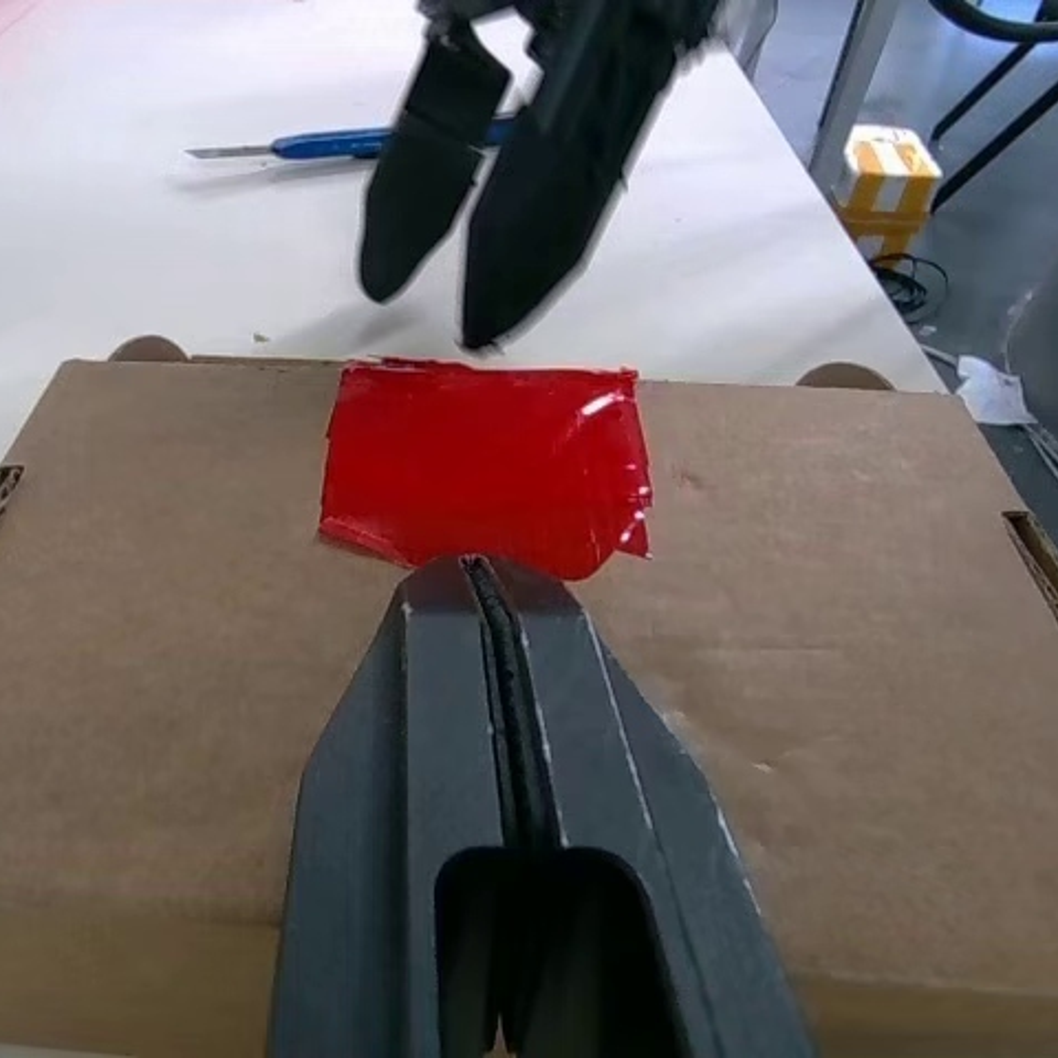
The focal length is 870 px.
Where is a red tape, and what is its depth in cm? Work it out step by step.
Location: (455, 461)
Edges: (327, 462), (647, 477)
Size in the image = sqrt((647 - 327)**2 + (477 - 462)**2) = 320 px
Physical size ~ 4.6 cm
Depth = focal length * physical size / size in the image = 870 * 4.6 / 320 = 12.5 cm
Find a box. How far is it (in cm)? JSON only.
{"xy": [38, 827], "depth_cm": 9.0}
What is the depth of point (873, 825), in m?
0.088
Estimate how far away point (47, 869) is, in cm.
8.7
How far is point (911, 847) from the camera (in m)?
0.086
